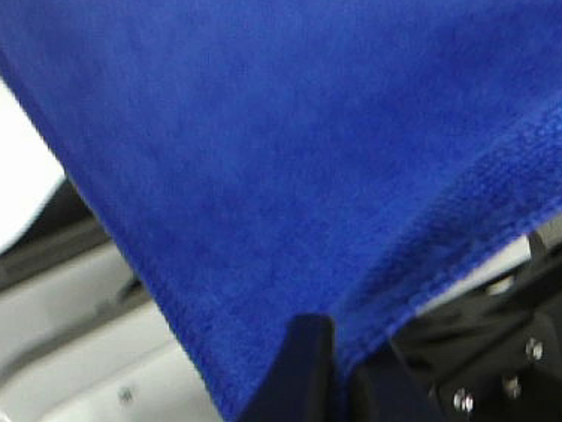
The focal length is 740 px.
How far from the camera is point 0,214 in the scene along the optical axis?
30.0 centimetres

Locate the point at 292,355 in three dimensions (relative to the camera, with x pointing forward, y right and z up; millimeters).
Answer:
(102, 2, -20)

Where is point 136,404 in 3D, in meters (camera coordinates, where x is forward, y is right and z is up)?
(0.529, -0.099, -0.134)

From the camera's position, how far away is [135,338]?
53.3 centimetres

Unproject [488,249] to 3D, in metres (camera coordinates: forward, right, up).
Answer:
(0.104, 0.030, -0.005)

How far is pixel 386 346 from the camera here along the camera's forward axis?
0.104 metres

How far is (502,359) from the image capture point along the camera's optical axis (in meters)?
0.377

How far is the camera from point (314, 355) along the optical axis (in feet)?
0.335

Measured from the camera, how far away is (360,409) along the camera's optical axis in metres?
0.089

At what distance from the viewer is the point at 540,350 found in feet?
1.265

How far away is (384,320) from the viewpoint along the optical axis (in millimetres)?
104

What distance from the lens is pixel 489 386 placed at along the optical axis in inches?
14.72
